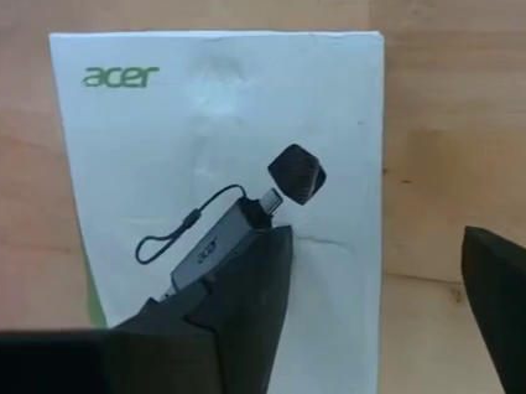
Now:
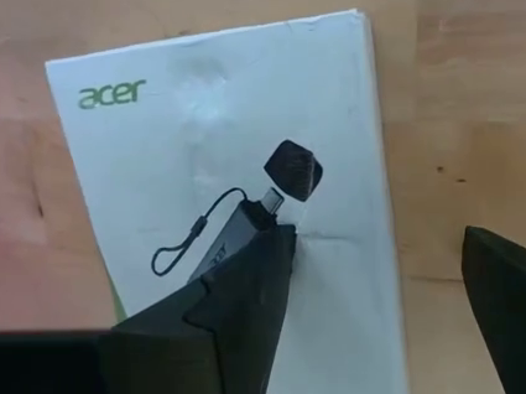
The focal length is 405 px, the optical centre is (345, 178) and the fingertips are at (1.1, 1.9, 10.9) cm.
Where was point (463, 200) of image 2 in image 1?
[408, 200]
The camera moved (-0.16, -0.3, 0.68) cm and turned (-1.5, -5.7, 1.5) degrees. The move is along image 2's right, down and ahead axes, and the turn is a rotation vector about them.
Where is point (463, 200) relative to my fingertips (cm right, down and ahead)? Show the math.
Same point in image 1: (408, 200)
Lens distortion: small
Without the rotation = (408, 200) rotated by (1.5, 5.7, -1.5) degrees = (450, 187)
Shift in x = 450 - 463 = -13 px
Pixels from centre = 450 - 345 = 105 px
Depth = (focal length * move right - pixels from centre * move ahead) / shift = (405 * (-0.16) - 105 * 0.68) / (-13) = (-64.8 - 71.4) / (-13) = -136.2 / (-13) = 10.5 cm
Right of the camera = (x - centre x) * depth / focal length = (463 - 345) * 10.5 / 405 = 3.1 cm
Down from the camera = (y - centre y) * depth / focal length = (200 - 178) * 10.5 / 405 = 0.6 cm
From the fingertips = (right, down, depth) - fingertips = (3.1, 0.6, 10.5) - (1.1, 1.9, 10.9) = (2.0, -1.3, -0.4) cm
Between the fingers? maybe
